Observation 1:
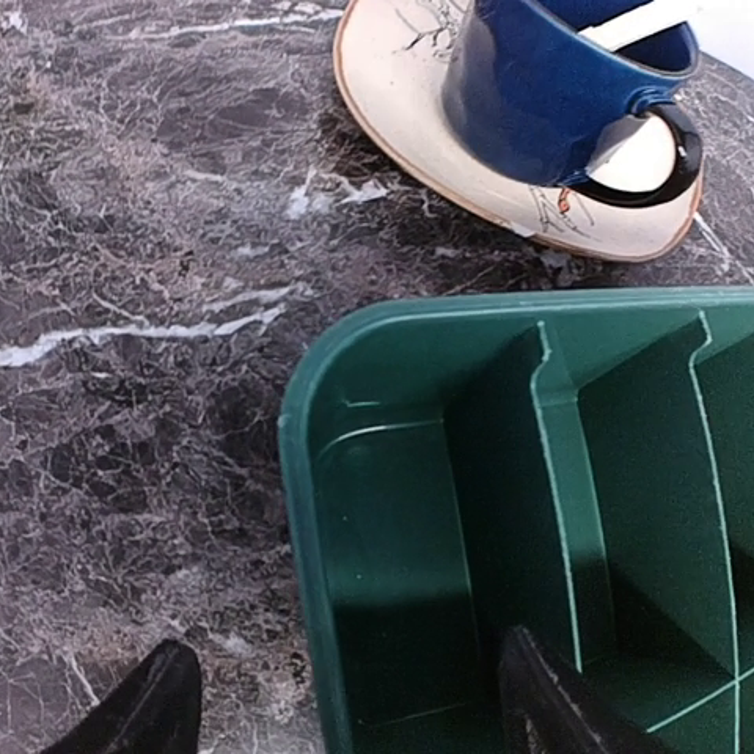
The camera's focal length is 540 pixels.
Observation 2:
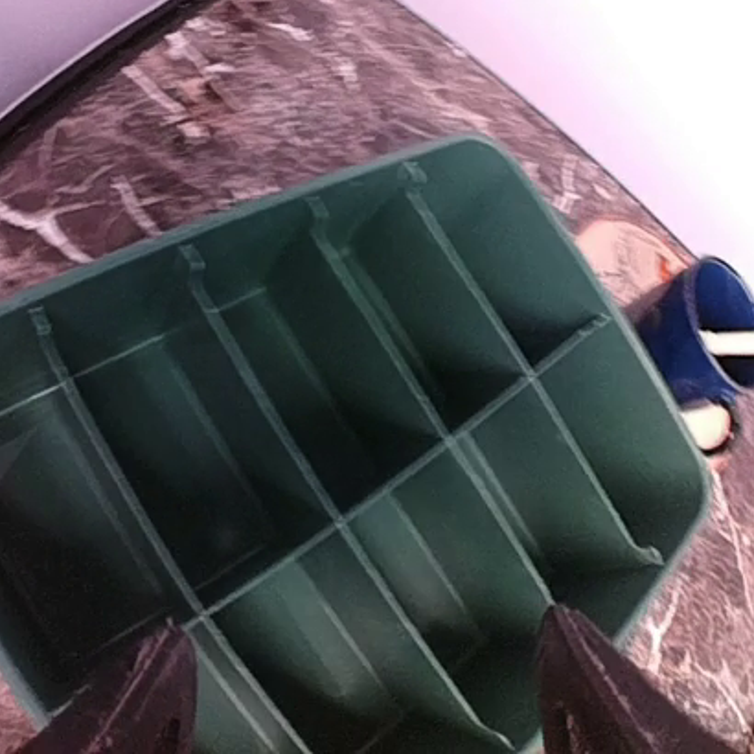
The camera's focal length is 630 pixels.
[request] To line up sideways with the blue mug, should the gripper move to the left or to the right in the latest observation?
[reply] Right
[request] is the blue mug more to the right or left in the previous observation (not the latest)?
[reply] Right
